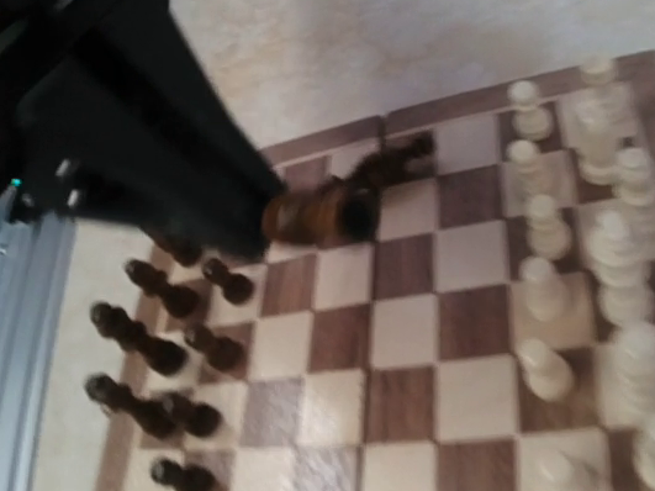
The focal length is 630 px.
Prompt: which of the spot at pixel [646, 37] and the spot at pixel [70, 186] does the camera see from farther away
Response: The spot at pixel [646, 37]

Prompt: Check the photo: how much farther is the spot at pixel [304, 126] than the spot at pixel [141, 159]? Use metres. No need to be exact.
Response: 0.23 m

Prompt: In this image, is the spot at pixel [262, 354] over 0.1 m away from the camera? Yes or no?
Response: Yes

